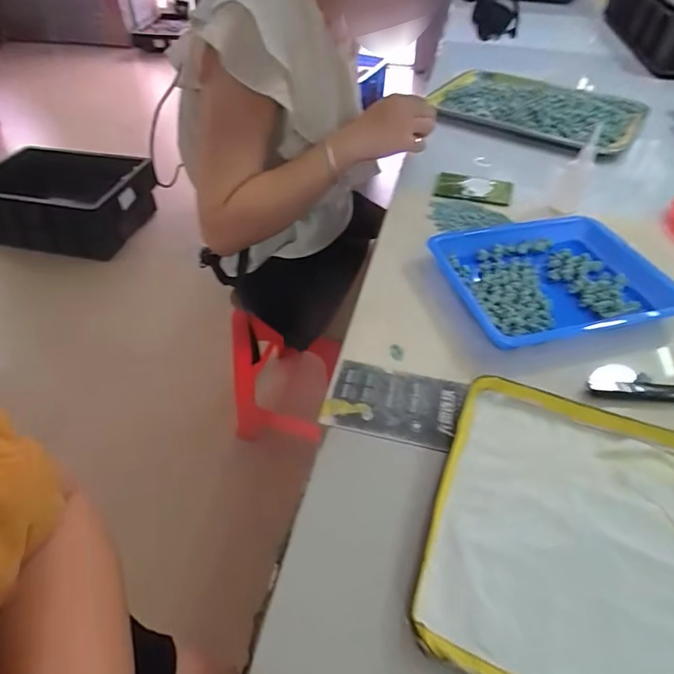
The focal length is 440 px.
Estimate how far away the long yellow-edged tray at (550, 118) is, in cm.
80.4
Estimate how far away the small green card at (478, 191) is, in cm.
60.1
